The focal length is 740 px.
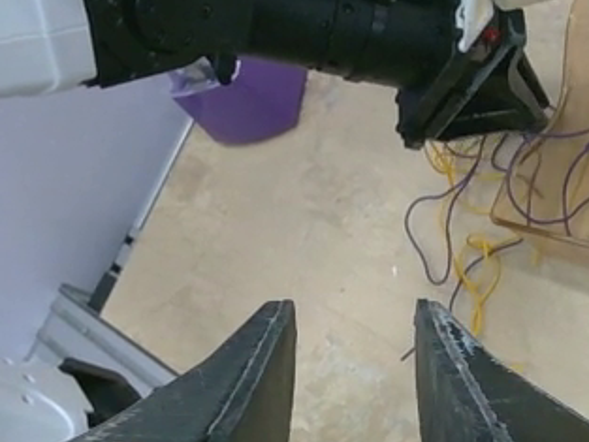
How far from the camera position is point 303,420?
1.663 feet

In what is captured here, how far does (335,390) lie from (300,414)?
0.109 feet

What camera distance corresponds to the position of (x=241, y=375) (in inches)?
3.99

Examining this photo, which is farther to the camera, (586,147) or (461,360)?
(586,147)

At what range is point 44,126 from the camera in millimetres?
687

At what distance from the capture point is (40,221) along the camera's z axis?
0.71m

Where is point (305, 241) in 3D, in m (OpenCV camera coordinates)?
(0.009, 0.016, 0.566)

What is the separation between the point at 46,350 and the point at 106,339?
3.49 inches

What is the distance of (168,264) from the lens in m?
0.66

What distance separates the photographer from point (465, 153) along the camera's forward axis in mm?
499

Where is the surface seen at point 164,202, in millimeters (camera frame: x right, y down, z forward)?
(-119, -17, 699)

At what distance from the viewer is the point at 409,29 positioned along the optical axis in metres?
0.36

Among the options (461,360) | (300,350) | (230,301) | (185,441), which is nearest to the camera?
(185,441)

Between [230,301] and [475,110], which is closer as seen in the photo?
[475,110]

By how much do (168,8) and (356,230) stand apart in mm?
263

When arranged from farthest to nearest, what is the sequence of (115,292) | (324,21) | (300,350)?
(115,292) > (300,350) > (324,21)

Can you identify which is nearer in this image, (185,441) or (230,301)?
(185,441)

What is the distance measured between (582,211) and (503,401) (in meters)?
0.37

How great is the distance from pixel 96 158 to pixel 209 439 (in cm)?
67.8

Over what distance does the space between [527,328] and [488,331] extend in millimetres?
26

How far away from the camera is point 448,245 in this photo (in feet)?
1.58

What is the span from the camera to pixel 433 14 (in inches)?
14.27

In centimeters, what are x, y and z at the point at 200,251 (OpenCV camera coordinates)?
(-7.9, 2.6, 64.1)
